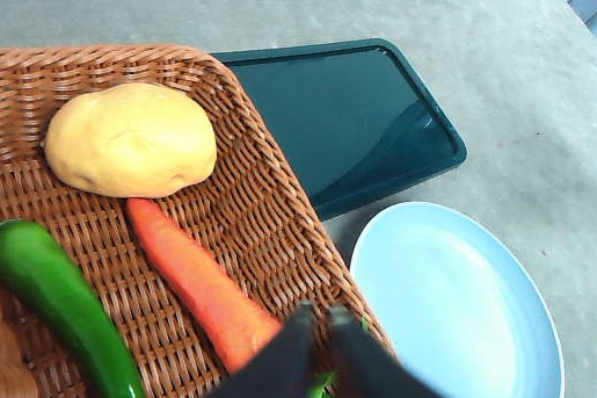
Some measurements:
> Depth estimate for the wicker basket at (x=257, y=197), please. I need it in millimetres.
337 millimetres
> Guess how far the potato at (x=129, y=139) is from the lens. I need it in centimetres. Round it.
28 centimetres
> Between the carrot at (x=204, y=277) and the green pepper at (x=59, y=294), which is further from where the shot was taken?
the carrot
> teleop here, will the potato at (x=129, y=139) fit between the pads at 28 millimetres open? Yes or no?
no
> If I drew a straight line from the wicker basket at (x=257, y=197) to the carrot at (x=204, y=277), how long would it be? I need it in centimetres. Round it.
7 centimetres
